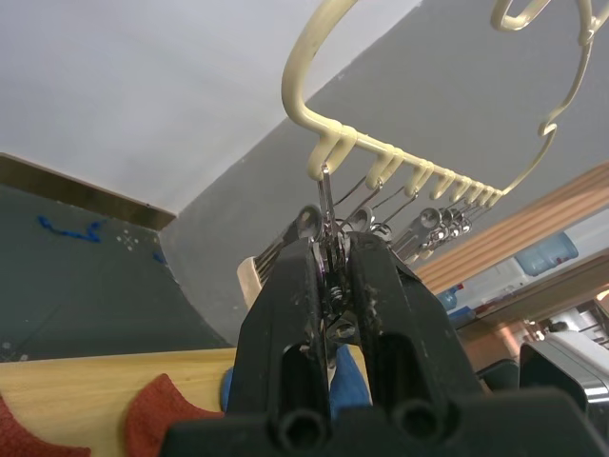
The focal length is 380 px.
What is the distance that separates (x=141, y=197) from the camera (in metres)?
1.131

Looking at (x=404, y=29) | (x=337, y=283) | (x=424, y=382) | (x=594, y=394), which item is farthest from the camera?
(x=404, y=29)

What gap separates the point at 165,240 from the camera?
46.79 inches

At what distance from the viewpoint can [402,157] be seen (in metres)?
0.136

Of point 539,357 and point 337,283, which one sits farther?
point 539,357

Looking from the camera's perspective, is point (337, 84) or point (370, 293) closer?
point (370, 293)

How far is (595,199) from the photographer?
1.921ft

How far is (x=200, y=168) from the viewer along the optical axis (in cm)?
110.1

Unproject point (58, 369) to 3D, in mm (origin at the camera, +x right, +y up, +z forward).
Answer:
(-166, -98, 249)

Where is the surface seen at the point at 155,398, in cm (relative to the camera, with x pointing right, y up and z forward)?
(-11.4, -13.3, 28.4)

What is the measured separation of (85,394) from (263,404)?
25.6 centimetres

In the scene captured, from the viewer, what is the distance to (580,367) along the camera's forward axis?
174 millimetres

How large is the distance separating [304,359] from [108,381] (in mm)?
267

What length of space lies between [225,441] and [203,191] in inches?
44.68

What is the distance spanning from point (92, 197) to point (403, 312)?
113.8cm

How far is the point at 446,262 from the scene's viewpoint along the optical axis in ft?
2.391

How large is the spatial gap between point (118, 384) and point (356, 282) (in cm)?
27.1

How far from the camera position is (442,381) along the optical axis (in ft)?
0.193

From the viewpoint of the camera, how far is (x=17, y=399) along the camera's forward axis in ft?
0.728

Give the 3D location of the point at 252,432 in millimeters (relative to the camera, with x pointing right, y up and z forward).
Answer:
(-7, -29, 52)

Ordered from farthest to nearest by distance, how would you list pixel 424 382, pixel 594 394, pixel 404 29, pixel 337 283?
pixel 404 29 > pixel 594 394 > pixel 337 283 > pixel 424 382

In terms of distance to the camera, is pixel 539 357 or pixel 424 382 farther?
pixel 539 357
